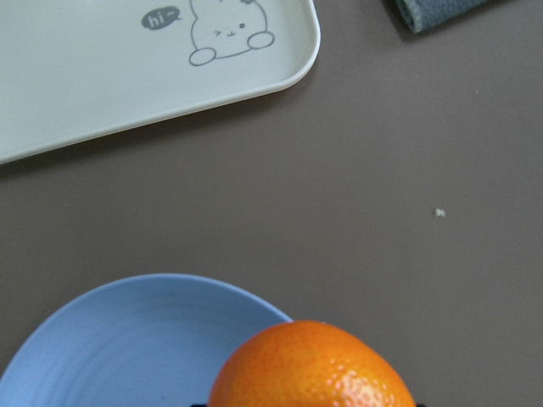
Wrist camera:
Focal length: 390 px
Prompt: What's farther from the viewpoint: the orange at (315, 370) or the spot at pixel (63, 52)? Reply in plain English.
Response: The spot at pixel (63, 52), it's more distant.

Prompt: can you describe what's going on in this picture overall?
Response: a grey-brown surface holds a white tray with a cute winking cartoon character and a "hi~" speech bubble, plus a light blue round dish. a shiny orange fruit is at the bottom edge, overlapping the dish in view. a bit of dark blue-grey fabric shows at the top right.

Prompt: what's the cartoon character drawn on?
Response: it's drawn on the white tray at the top left.

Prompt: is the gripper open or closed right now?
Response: it seems to be at least partly open, since small dark tips show on either side of the fruit at the bottom edge, but i can't tell if it's gripping it.

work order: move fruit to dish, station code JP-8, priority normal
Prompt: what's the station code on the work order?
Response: the station code is JP-8.

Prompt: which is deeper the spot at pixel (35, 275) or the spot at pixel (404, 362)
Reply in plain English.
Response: The spot at pixel (35, 275) is further away.

